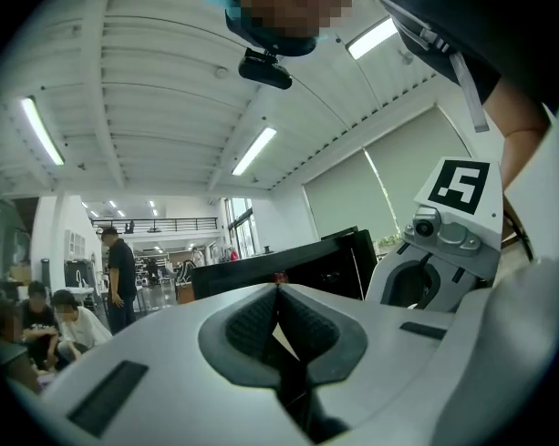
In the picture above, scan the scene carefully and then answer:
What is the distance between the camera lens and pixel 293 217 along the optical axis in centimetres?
405.6

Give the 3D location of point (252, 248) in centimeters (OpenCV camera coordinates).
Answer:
(-100.2, 95.9, 495.3)

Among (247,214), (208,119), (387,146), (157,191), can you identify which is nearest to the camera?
(208,119)

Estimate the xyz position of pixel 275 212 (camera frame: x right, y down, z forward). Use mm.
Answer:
(-119, -344, 4471)

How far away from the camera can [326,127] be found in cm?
254.3

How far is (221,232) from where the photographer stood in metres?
4.650

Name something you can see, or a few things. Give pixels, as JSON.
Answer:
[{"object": "fridge", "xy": [286, 273]}]

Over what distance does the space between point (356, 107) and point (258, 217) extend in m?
4.295

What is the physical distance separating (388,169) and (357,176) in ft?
2.378

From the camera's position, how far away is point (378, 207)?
2.645m

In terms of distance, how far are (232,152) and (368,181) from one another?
308.4 cm

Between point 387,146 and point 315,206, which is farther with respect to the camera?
point 315,206

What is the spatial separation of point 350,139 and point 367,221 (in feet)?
6.381

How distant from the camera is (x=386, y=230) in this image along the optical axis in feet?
8.513

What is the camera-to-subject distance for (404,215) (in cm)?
232.1

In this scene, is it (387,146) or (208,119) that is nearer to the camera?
(208,119)

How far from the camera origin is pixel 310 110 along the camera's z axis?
81.92 inches

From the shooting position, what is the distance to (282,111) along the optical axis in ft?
6.619
